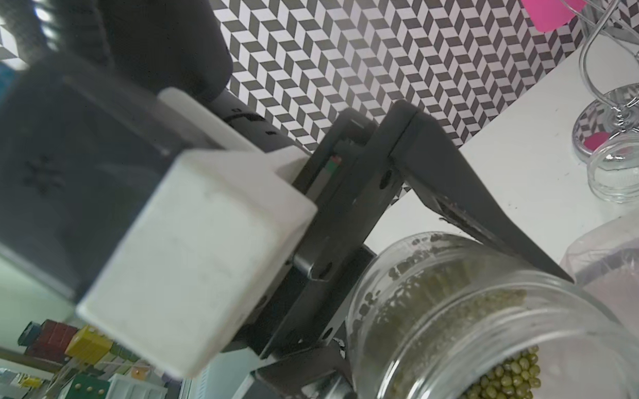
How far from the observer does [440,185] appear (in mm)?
120

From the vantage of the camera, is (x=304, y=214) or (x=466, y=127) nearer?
(x=304, y=214)

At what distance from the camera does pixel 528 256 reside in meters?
0.11

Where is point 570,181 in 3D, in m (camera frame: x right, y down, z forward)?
(0.389, -0.025, 0.489)

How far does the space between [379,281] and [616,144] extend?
1.758 ft

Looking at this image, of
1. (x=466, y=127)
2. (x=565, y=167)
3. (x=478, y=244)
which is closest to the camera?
(x=478, y=244)

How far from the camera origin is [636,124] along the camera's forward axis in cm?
45.1

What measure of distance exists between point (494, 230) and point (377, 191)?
45 millimetres

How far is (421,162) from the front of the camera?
0.397ft

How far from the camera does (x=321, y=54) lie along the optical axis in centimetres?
62.8

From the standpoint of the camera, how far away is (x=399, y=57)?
64.5 centimetres

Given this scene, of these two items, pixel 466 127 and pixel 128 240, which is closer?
pixel 128 240

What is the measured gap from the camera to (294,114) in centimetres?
67.4

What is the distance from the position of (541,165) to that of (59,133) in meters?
0.65

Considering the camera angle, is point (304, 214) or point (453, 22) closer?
point (304, 214)

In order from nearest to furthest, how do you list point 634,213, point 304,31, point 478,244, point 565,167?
point 478,244, point 634,213, point 565,167, point 304,31

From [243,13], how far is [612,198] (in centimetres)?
61.0

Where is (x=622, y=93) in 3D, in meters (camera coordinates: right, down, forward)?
(0.486, -0.160, 0.500)

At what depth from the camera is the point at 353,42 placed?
623 millimetres

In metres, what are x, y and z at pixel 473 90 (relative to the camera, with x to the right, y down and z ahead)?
(0.324, -0.211, 0.690)

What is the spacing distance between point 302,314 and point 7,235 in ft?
0.34

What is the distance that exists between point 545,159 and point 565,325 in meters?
0.57

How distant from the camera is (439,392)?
0.261 feet
